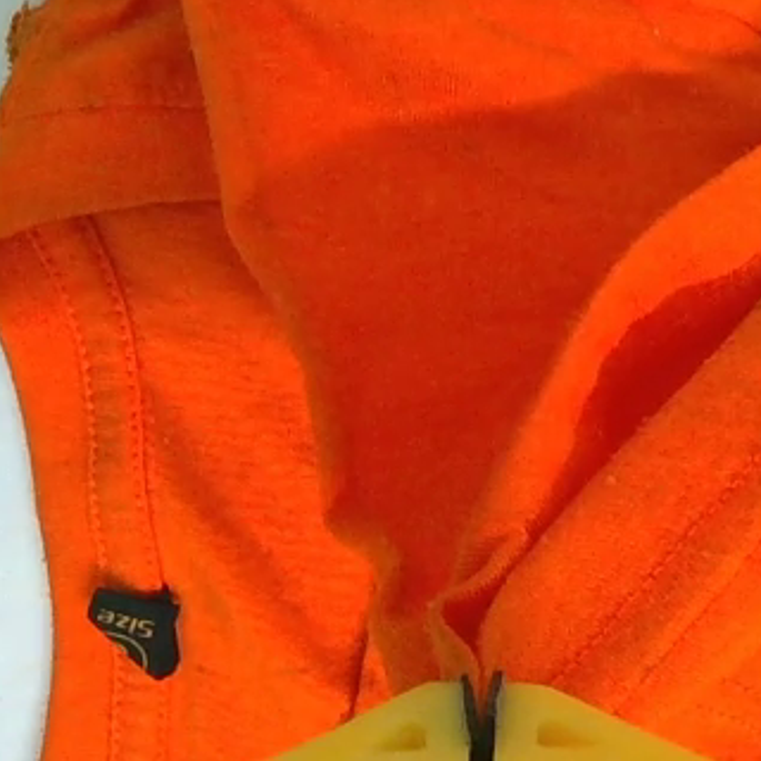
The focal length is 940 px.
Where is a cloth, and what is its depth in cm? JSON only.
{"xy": [650, 288], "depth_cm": 15.2}
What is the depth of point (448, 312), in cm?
17.0
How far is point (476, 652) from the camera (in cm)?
11.4
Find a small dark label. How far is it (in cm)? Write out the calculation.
Location: (139, 626)
Endpoints: (103, 633), (174, 633)
Span in pixels = 174 - 103 = 71 px
Real span ~ 1.3 cm
Depth = focal length * real span / span in pixels = 940 * 1.3 / 71 = 17.2 cm
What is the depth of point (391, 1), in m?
0.166
